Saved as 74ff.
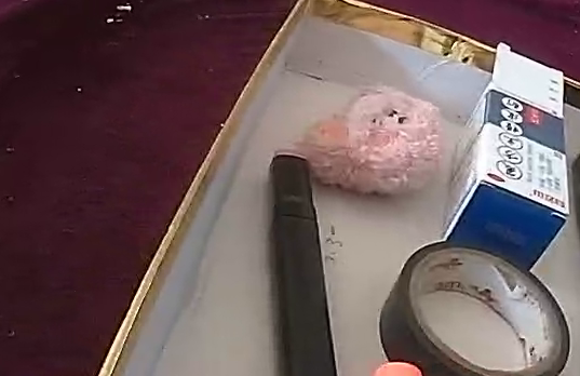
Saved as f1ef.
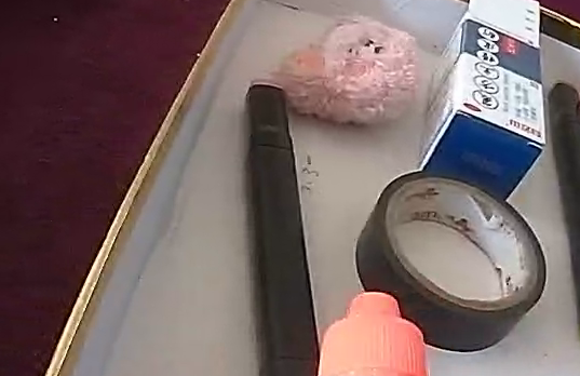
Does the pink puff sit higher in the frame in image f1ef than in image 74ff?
Yes
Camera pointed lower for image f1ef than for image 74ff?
Yes
